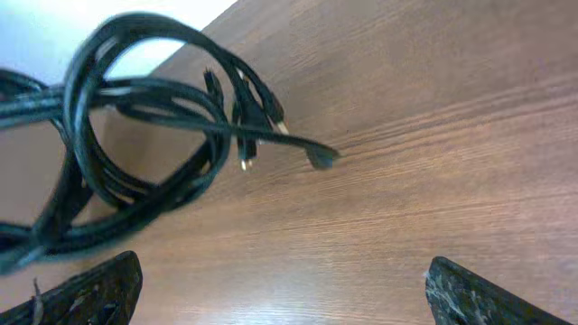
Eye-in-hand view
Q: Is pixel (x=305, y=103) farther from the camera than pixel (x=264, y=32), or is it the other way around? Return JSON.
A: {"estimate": "pixel (x=264, y=32)"}
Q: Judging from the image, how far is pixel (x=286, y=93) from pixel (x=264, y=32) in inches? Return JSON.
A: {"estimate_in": 6.1}
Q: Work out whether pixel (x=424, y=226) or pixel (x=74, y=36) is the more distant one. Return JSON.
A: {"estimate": "pixel (x=74, y=36)"}
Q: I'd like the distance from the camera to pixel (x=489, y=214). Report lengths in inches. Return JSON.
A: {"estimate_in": 10.1}
